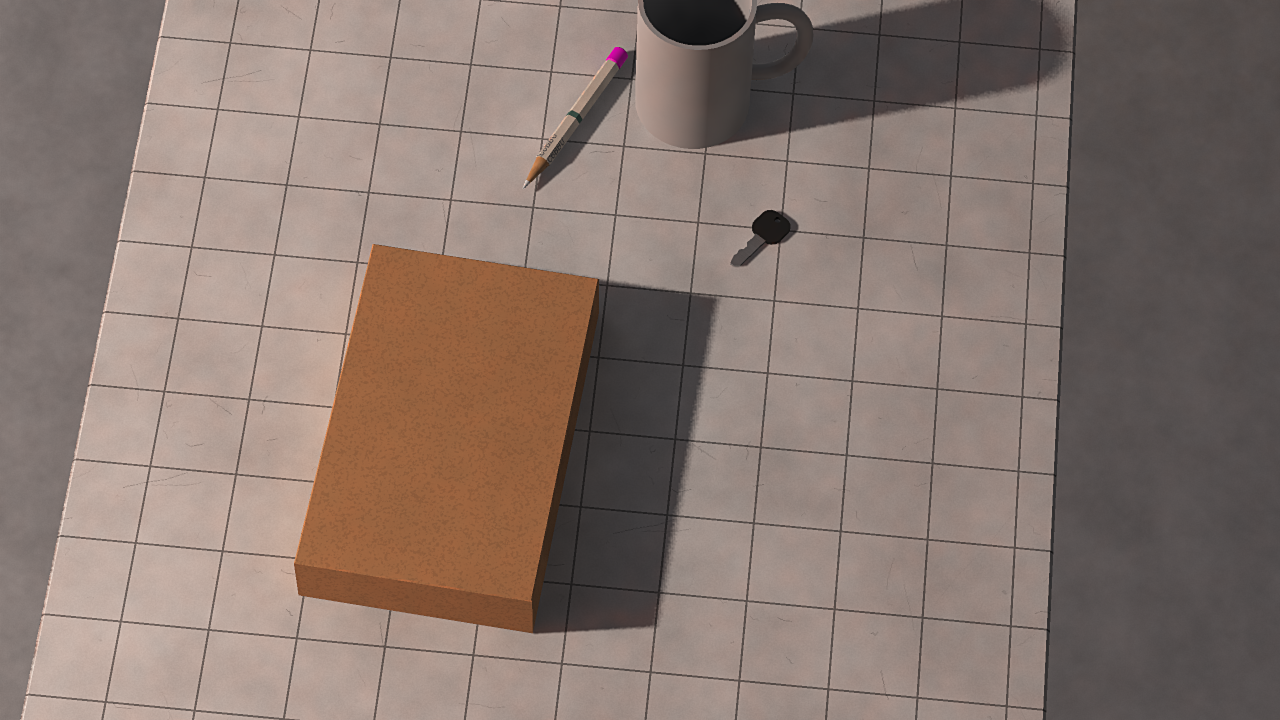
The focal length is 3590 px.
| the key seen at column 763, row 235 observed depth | 2.1 metres |
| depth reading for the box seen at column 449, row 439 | 2.0 metres |
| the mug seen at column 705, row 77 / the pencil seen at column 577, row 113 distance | 0.1 metres |
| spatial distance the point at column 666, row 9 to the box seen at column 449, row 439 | 0.3 metres |
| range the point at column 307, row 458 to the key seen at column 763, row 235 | 0.3 metres |
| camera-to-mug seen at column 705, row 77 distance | 2.1 metres |
